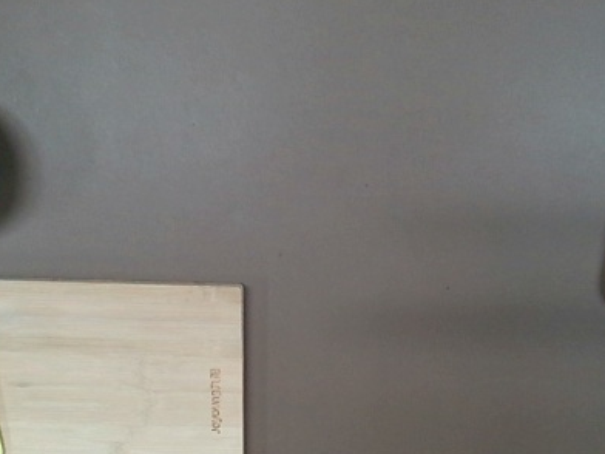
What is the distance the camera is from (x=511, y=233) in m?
0.578

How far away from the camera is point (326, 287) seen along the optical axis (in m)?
0.588

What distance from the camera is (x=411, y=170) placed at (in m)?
0.574

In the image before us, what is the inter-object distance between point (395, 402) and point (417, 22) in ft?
1.199

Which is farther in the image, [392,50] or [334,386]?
[334,386]

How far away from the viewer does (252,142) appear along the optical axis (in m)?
0.574

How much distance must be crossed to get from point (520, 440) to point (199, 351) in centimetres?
34.4

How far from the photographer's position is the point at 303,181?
57.7 centimetres

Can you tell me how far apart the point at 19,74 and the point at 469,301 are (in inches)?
18.90

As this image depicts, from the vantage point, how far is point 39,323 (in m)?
0.584

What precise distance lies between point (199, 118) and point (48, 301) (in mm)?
232

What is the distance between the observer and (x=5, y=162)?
1.909 ft

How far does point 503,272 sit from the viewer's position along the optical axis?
58.3 centimetres

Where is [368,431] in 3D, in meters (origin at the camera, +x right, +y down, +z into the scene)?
(0.068, 0.212, 0.603)

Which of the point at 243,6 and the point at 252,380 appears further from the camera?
the point at 252,380

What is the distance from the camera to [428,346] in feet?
1.942

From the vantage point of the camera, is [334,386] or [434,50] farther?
[334,386]

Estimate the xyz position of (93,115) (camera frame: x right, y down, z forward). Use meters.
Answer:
(-0.196, -0.104, 0.575)

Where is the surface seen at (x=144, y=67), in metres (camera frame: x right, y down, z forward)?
(-0.146, -0.146, 0.569)

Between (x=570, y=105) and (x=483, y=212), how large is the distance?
0.124 metres
